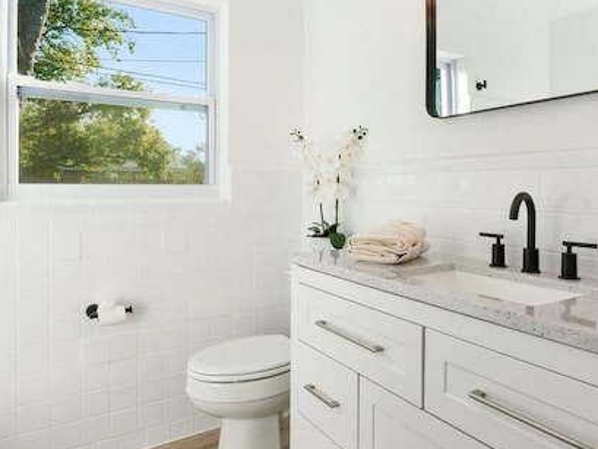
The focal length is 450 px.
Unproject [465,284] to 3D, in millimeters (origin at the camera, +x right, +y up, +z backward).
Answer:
(518, -184, -1411)

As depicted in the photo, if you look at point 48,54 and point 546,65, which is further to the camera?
point 48,54

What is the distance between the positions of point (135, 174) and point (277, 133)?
75 cm

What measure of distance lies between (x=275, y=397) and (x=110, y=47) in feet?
5.63

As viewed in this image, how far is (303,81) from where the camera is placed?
2.47 meters

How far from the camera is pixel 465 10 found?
1.55 metres

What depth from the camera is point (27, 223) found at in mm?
1852

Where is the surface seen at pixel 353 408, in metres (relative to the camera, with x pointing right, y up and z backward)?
(0.15, -0.52, -1.33)

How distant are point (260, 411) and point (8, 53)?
178 centimetres

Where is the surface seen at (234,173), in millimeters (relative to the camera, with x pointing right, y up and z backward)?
(-325, 263, -2300)

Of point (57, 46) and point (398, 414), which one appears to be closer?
point (398, 414)

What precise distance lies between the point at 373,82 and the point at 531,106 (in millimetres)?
780

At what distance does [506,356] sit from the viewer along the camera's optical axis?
896 mm

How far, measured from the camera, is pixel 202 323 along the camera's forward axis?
2253mm

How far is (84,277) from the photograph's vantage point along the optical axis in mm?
1973

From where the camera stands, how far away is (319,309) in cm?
147

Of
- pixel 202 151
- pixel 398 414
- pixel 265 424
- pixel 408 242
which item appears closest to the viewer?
pixel 398 414

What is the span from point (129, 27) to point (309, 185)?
1.15m

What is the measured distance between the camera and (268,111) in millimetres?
2374

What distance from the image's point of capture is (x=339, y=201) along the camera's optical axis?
2207mm

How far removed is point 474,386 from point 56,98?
1974 mm

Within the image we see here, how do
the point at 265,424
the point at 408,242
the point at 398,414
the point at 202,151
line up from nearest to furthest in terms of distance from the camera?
the point at 398,414
the point at 408,242
the point at 265,424
the point at 202,151

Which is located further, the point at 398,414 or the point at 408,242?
the point at 408,242
